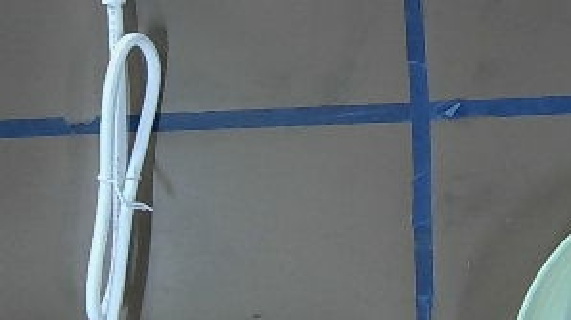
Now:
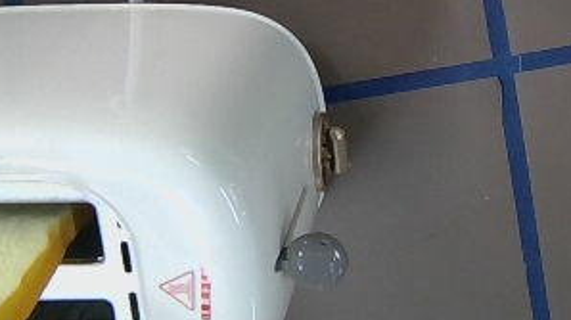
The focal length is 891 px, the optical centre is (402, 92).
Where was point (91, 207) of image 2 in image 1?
out of view
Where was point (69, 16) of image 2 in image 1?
out of view
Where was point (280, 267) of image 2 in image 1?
out of view
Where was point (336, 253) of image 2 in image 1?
out of view
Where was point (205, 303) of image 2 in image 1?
out of view
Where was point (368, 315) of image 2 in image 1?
out of view
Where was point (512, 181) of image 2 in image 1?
out of view
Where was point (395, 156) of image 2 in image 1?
out of view
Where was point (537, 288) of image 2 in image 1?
out of view
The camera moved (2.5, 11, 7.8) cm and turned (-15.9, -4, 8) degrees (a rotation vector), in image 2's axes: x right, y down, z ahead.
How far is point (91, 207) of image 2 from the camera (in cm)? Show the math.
In image 1: out of view, so can't triangulate
Depth by eye ≈ 34.7 cm
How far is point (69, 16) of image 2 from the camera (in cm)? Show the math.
In image 1: out of view, so can't triangulate
Depth by eye ≈ 43.8 cm
